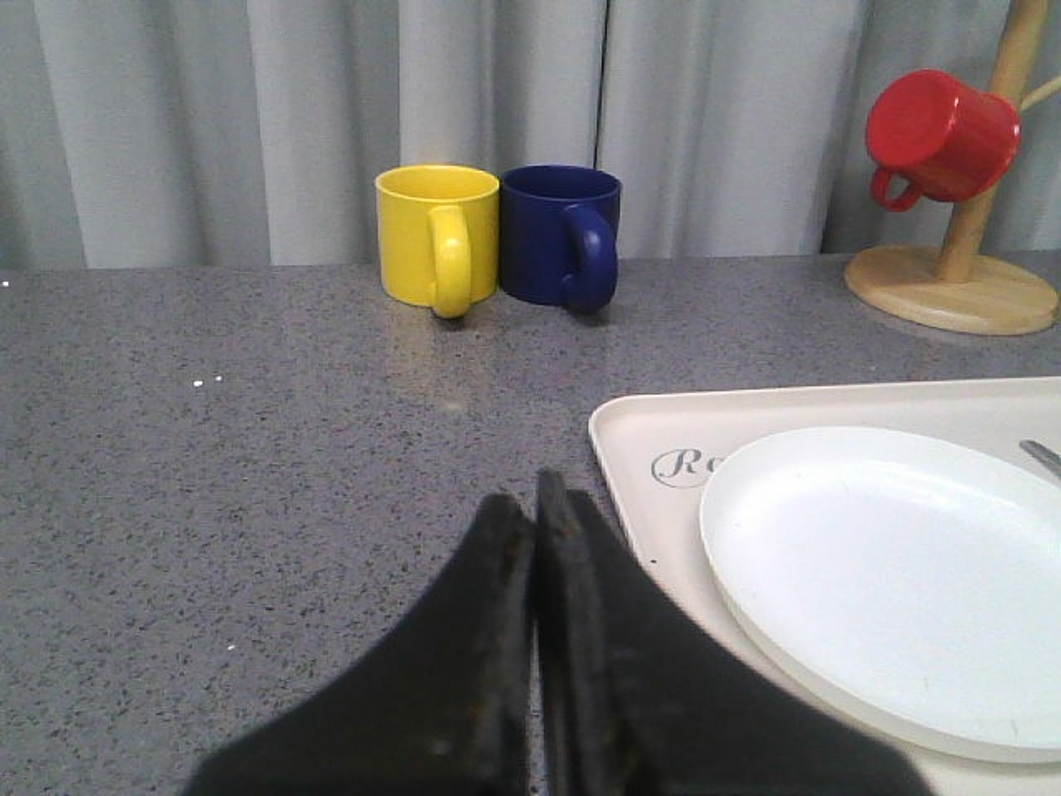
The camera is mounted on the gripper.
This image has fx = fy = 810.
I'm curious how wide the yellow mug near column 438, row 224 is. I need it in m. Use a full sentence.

The estimated width of the yellow mug near column 438, row 224 is 0.083 m.

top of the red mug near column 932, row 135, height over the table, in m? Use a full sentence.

The top of the red mug near column 932, row 135 is 0.160 m above the table.

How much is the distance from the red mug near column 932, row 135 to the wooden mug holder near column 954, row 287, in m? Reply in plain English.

Straight-line distance, the red mug near column 932, row 135 to the wooden mug holder near column 954, row 287: 0.149 m.

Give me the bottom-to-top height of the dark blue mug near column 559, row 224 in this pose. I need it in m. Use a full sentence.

The dark blue mug near column 559, row 224 rises 0.079 m from the table.

